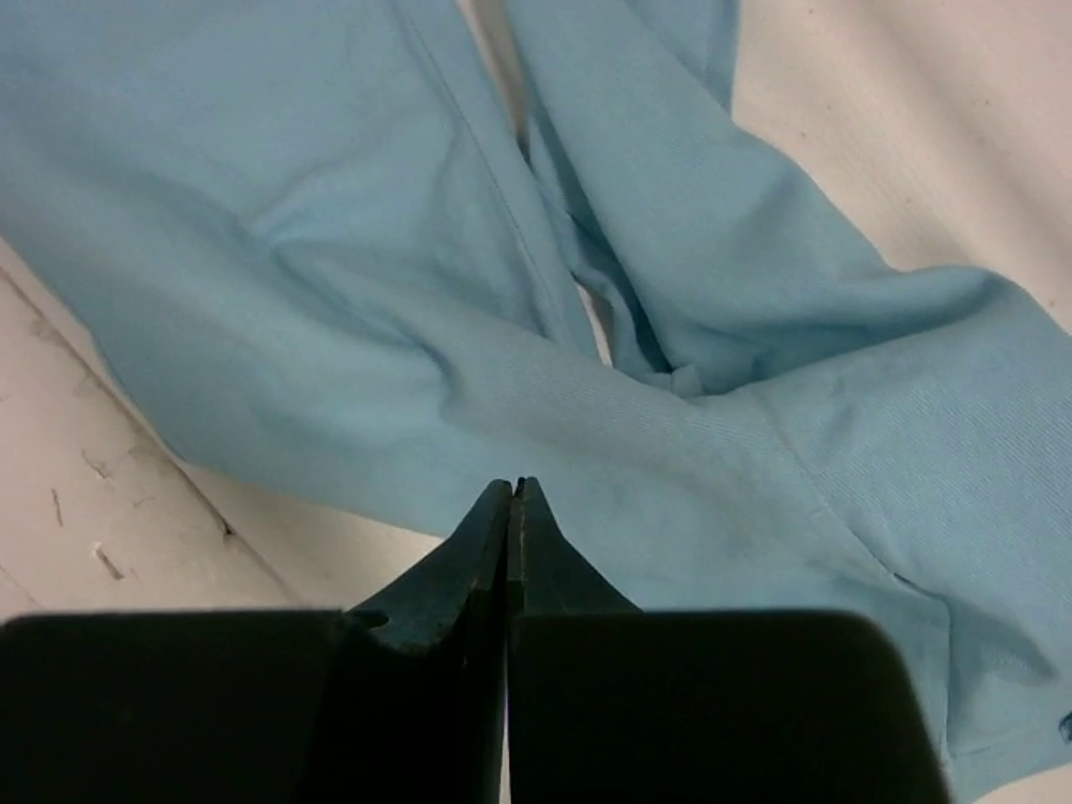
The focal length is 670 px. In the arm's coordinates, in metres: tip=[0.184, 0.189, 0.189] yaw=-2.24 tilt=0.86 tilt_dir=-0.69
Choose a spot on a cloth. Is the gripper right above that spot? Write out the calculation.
Cloth: at (298, 230)
Spot straight below the gripper: (521, 449)
Offset right in the image ≈ -0.101 m
Offset up in the image ≈ 0.101 m
Image right, in the arm's axes = (cos(yaw), sin(yaw)) = (cos(-2.24), sin(-2.24)) = (-0.620, -0.784)
Image up, in the arm's axes = (-sin(yaw), cos(yaw)) = (0.784, -0.620)
Move = offset right * image right + offset up * image up = -0.101 * (-0.620, -0.784) + 0.101 * (0.784, -0.620) = (0.142, 0.017) m
Target = tip + move = (0.184, 0.189) + (0.142, 0.017) = (0.326, 0.206) m
Distance to move = sqrt(0.142^2 + 0.017^2) = 0.143 m
Lined up (within 0.02 m)? 0.143 >= 0.02, so no
